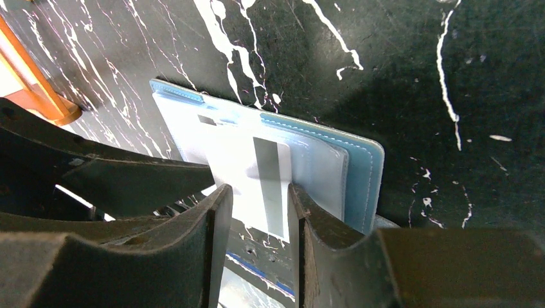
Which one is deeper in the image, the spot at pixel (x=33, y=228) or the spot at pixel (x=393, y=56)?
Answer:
The spot at pixel (x=33, y=228).
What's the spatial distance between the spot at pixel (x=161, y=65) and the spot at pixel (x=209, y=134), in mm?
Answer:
54 mm.
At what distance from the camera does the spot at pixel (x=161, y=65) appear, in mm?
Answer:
170 mm.
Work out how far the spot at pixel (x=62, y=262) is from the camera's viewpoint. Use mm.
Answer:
34 mm.
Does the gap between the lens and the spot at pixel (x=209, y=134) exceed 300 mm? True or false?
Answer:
False.
